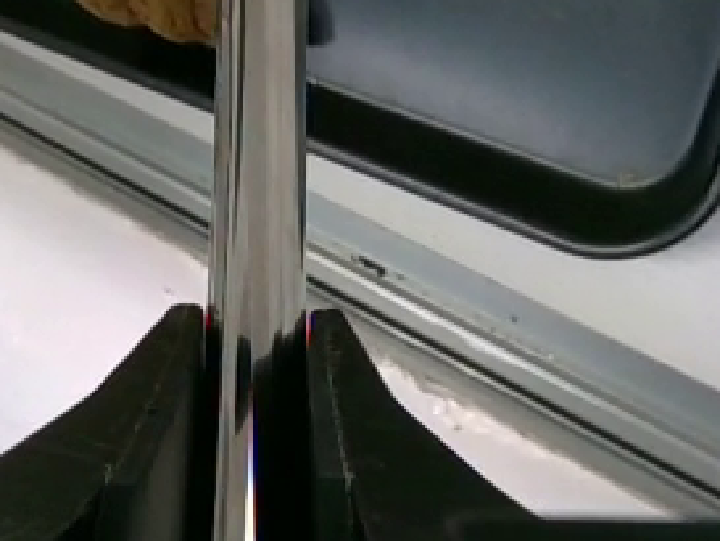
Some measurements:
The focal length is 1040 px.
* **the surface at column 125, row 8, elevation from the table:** 39 millimeters
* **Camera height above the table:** 310 millimeters
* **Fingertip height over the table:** 199 millimeters
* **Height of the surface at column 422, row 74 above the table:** 0 millimeters
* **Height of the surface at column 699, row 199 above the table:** 21 millimeters
